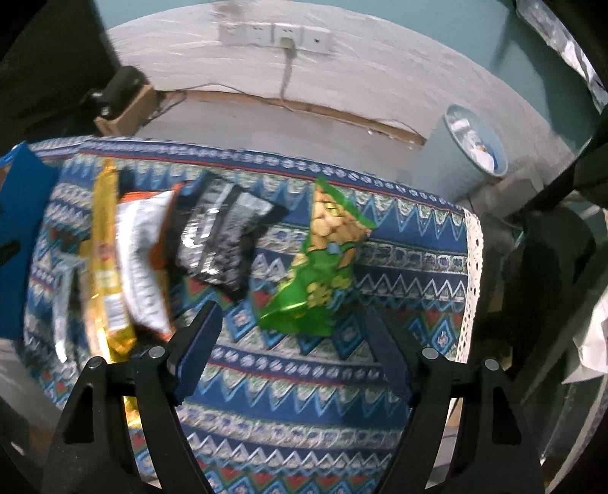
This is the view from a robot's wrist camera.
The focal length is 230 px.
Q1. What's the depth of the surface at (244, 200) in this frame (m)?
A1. It's 0.209 metres away.

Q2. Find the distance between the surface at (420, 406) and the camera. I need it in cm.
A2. 4.9 centimetres, roughly.

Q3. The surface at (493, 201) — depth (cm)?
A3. About 67.5 centimetres.

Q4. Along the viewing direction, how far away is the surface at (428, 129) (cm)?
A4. That's 65.4 centimetres.

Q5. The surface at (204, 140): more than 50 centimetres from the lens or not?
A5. yep

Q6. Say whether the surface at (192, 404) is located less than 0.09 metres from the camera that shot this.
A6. nope

